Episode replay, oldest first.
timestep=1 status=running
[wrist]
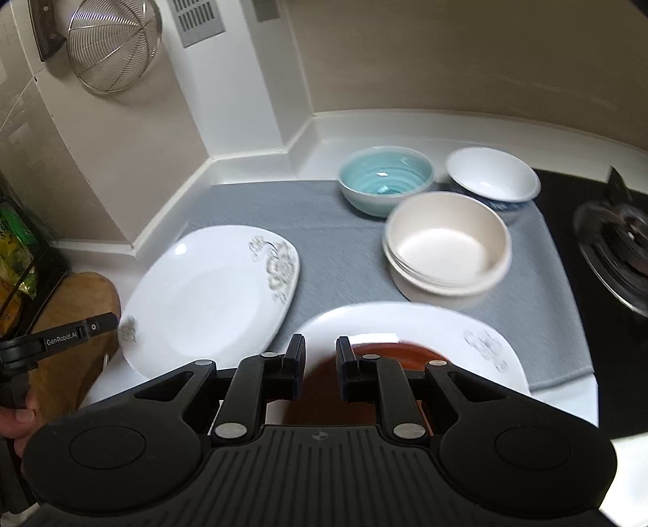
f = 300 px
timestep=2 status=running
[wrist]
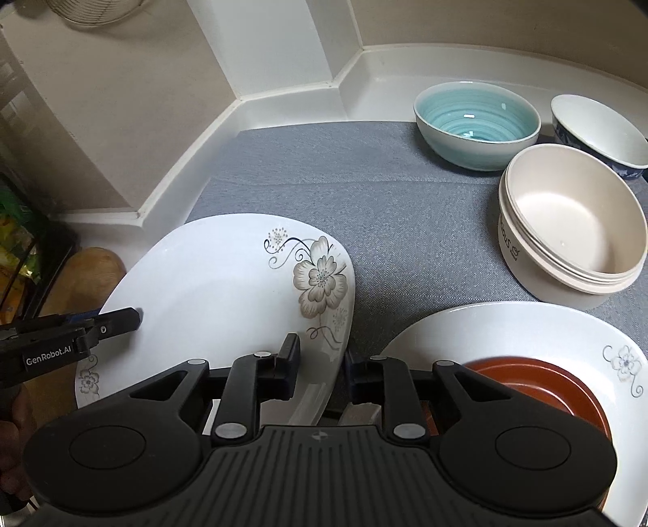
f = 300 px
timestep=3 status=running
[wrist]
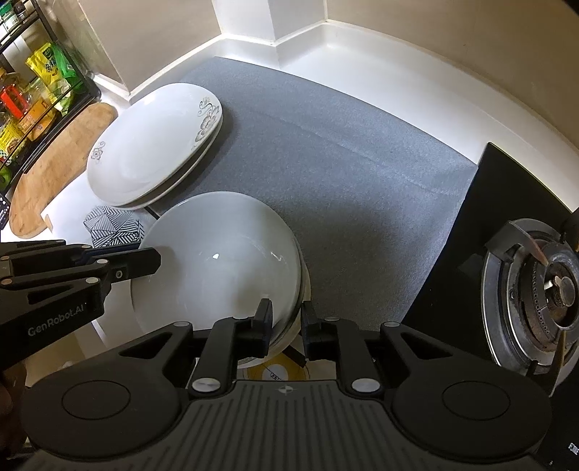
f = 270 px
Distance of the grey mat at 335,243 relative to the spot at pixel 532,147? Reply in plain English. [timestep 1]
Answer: The estimated distance from the grey mat at 335,243 to the spot at pixel 532,147 is 42.4 centimetres.
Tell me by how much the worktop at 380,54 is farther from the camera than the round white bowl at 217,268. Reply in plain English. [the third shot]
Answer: The worktop at 380,54 is more remote from the camera than the round white bowl at 217,268 by 20.5 centimetres.
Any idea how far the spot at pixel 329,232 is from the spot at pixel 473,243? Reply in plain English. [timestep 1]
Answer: A straight line from the spot at pixel 329,232 to the spot at pixel 473,243 would be 17.4 centimetres long.
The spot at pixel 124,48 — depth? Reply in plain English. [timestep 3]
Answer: The range from the camera to the spot at pixel 124,48 is 29.6 centimetres.
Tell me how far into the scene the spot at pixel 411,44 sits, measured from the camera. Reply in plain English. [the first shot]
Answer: The scene depth at the spot at pixel 411,44 is 37.5 centimetres.
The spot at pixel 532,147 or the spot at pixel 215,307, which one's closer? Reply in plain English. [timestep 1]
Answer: Between the spot at pixel 532,147 and the spot at pixel 215,307, the nearer to the camera turns out to be the spot at pixel 215,307.
